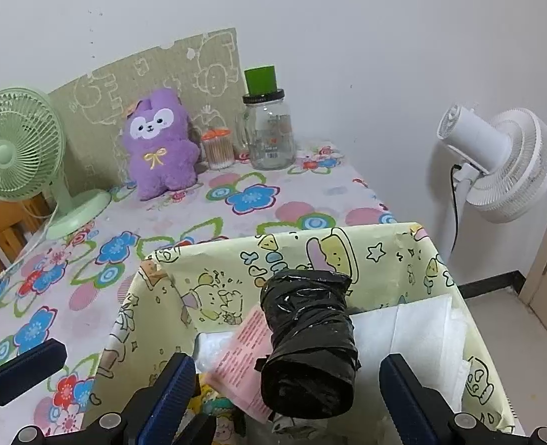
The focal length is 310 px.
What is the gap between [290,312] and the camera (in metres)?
0.154

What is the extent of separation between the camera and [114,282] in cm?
35.3

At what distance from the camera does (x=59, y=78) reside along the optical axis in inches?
20.27

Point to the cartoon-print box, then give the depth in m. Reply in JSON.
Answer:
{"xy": [398, 255], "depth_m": 0.202}

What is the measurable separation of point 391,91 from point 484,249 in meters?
0.692

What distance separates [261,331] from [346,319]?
2.37 inches

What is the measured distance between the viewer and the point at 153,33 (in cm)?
51.6

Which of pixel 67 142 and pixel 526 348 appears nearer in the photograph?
pixel 67 142

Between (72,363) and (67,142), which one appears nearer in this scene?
(72,363)

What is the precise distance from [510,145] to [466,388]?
24.42 inches

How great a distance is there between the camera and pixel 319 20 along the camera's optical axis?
1.779 ft

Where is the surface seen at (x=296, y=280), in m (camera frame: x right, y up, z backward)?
(0.013, -0.032, -0.170)

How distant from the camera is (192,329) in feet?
0.764

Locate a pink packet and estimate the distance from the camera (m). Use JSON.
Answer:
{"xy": [241, 355], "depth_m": 0.156}

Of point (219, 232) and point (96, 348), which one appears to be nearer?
point (96, 348)

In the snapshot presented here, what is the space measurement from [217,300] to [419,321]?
0.146 meters

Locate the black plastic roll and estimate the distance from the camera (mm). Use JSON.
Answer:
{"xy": [308, 345], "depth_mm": 113}

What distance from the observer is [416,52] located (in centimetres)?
58.0

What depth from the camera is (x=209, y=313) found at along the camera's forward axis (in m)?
0.229

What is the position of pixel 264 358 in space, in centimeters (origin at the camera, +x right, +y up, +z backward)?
(-0.5, -7.4, -15.7)
